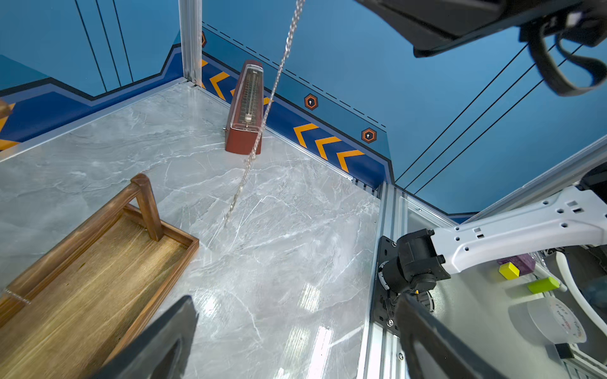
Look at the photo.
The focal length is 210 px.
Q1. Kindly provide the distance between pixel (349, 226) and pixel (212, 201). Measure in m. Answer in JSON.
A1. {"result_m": 0.330}

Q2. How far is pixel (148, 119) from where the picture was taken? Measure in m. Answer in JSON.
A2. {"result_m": 0.528}

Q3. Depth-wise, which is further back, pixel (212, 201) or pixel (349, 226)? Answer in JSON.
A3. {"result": "pixel (349, 226)"}

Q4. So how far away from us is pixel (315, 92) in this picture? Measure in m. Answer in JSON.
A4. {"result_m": 0.612}

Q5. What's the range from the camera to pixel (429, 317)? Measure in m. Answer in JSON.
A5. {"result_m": 0.078}

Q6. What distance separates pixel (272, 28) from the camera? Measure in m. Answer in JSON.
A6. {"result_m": 0.559}

